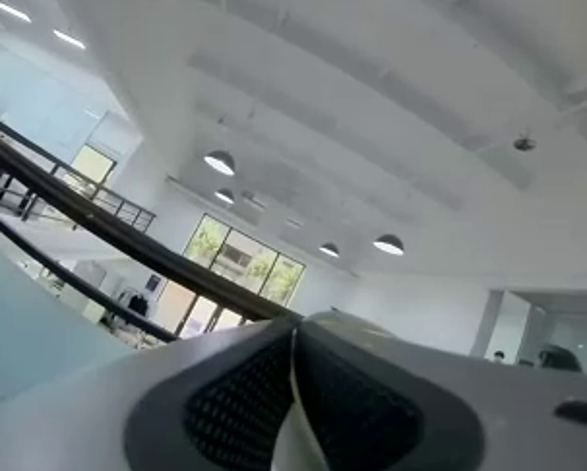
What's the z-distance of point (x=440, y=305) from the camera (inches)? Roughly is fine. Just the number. 196
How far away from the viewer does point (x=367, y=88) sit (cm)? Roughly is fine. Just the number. 341
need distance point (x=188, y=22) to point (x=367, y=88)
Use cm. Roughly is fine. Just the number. 278
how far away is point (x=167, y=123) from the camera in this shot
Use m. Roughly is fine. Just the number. 5.34
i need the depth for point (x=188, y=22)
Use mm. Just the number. 3433
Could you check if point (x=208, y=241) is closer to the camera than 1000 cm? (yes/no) yes
